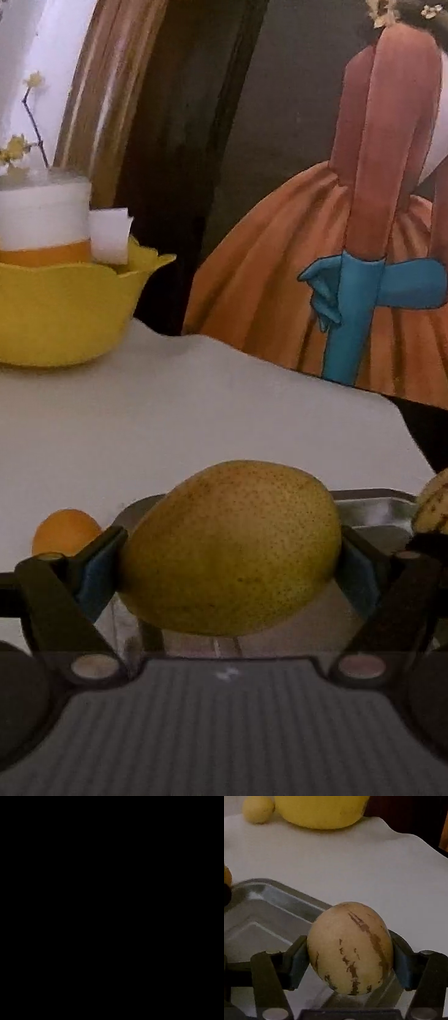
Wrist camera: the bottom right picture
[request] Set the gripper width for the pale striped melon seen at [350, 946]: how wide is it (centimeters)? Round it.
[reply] About 4 cm.
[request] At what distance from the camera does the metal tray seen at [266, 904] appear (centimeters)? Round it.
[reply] I'd say 26 cm.
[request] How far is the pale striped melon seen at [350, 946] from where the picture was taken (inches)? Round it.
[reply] Roughly 4 in from the viewpoint.
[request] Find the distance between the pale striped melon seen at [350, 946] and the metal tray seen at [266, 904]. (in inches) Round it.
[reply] Around 7 in, point to point.
